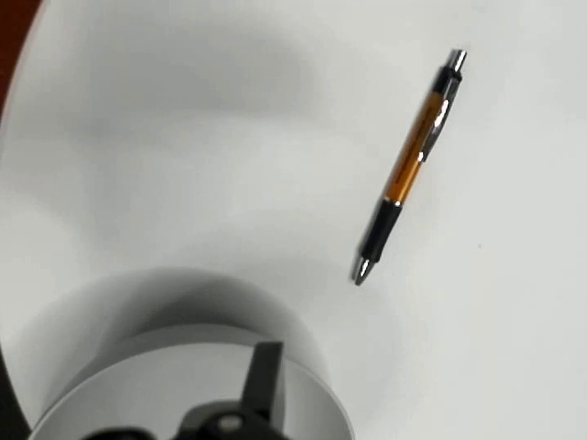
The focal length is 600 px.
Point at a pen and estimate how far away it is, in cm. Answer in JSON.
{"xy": [430, 120], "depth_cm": 32.3}
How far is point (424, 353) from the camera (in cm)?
40.0
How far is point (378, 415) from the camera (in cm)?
41.2
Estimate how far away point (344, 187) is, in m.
0.335
